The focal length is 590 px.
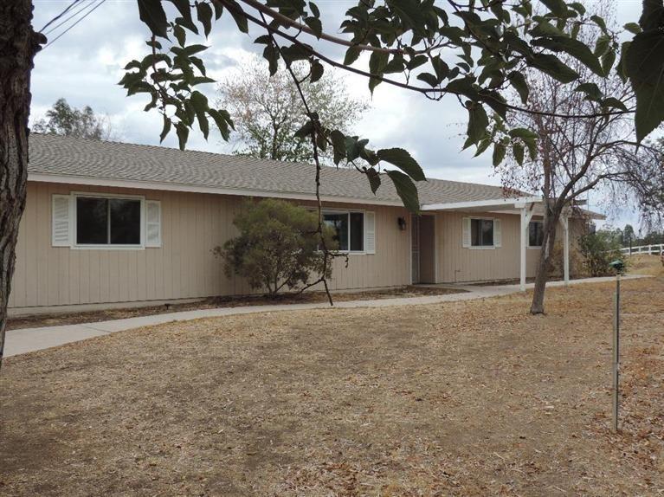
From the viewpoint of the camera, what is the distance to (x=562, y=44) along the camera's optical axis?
132cm

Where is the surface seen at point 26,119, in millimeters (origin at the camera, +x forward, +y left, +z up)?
(1324, 685, 288)

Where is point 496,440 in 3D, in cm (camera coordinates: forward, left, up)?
(413, -115, -134)

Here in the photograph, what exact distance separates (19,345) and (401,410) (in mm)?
5494

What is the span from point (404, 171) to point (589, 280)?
19.1 m

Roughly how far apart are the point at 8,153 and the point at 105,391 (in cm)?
465

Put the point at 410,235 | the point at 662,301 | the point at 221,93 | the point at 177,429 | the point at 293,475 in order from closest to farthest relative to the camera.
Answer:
the point at 293,475, the point at 177,429, the point at 662,301, the point at 410,235, the point at 221,93

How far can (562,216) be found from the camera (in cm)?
1541

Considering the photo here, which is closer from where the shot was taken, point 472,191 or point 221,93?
point 472,191

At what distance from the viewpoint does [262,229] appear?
39.5 feet

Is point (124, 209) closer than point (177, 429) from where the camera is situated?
No

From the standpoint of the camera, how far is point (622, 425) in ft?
14.6

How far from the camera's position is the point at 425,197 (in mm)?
17609

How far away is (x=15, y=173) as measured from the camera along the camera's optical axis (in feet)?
4.21

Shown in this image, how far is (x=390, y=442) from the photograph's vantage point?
409 centimetres

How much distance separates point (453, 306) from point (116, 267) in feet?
21.8

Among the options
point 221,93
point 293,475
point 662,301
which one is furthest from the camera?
point 221,93

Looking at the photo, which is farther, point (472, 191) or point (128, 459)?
point (472, 191)

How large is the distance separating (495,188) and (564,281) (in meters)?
6.62

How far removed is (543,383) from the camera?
5.63m

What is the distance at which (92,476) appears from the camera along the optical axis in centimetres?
357

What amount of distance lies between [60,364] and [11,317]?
4448mm

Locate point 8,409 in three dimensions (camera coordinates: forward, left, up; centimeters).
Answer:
(493, 270, -134)
